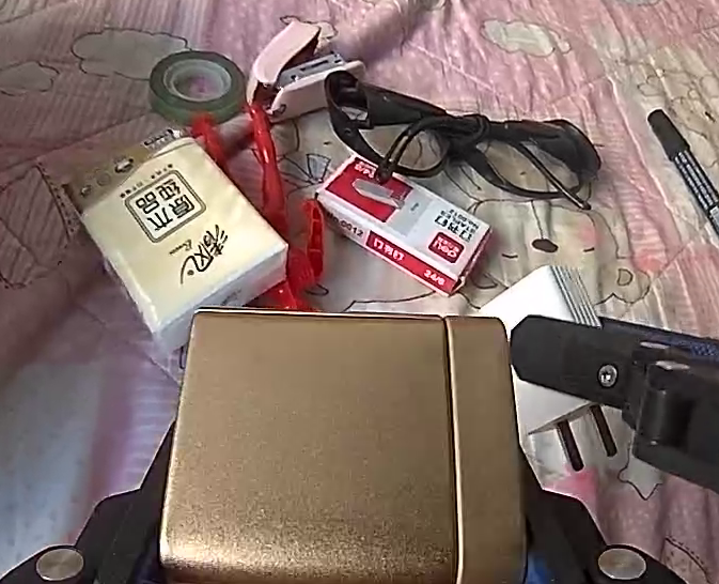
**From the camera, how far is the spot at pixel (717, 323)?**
Around 308 millimetres

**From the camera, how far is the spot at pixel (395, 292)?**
Around 273 millimetres

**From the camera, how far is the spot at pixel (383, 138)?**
Around 313 millimetres

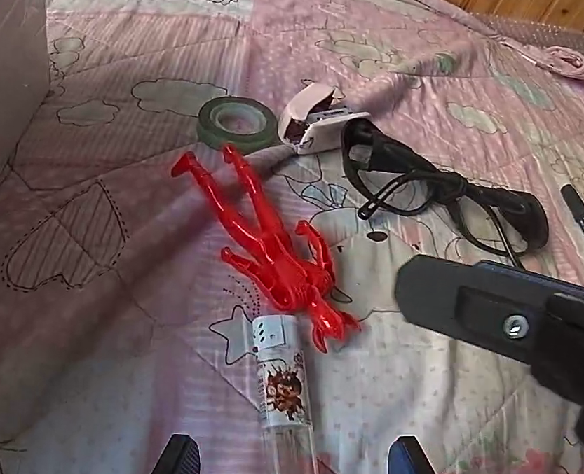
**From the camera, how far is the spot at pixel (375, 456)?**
Around 153 millimetres

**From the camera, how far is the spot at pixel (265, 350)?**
Around 165 millimetres

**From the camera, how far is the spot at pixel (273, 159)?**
Around 245 millimetres

